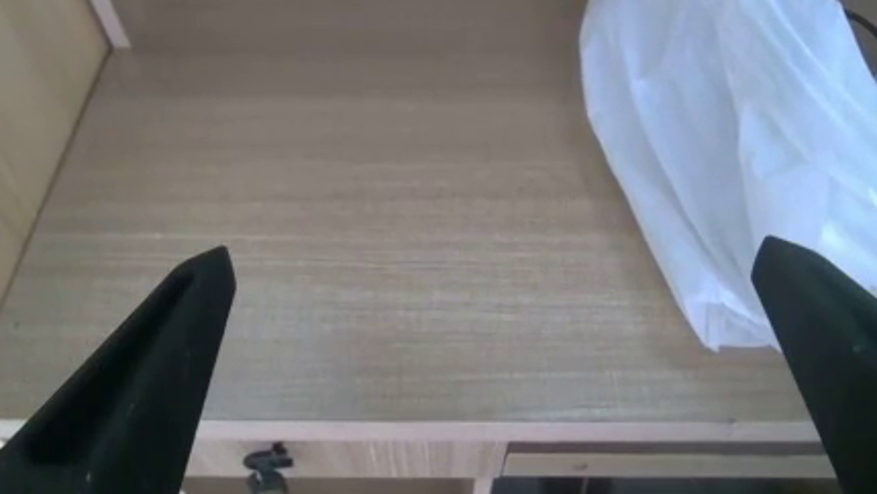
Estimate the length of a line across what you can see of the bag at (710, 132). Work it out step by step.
Physical size: about 13.9 cm
Edges: (616, 180), (861, 57)
Size in the image = sqrt((861 - 616)^2 + (180 - 57)^2) = 274 px
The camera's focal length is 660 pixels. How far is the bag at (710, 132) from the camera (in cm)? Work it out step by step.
Depth = focal length * physical size / size in the image = 660 * 13.9 / 274 = 33.5 cm
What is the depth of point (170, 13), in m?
0.550
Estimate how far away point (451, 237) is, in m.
0.425
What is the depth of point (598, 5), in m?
0.444
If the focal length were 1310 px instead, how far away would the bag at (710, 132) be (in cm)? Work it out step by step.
Depth = focal length * physical size / size in the image = 1310 * 13.9 / 274 = 66.5 cm
